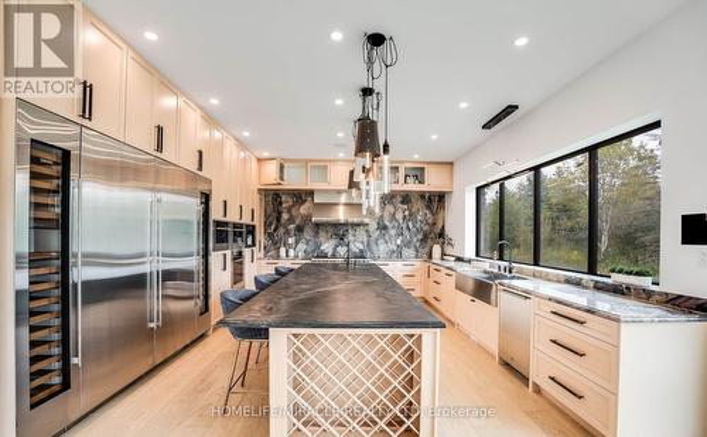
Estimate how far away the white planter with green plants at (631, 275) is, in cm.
234.9
